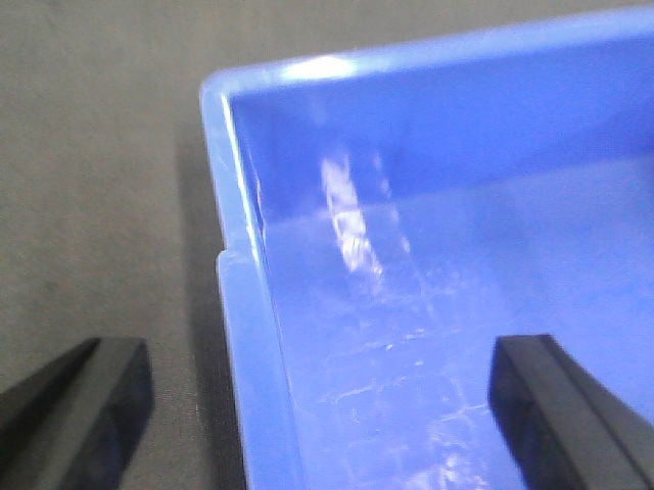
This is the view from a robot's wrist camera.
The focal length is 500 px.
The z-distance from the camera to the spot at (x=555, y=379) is 0.089m.
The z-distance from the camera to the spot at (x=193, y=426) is 0.332m.
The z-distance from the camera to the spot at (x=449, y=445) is 0.330m.
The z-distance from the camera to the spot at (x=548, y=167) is 0.435m.
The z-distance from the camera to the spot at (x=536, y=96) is 0.348m.
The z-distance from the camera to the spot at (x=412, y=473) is 0.303m.
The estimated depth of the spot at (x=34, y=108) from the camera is 0.464m.
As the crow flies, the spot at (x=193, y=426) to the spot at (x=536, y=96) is 0.319m.
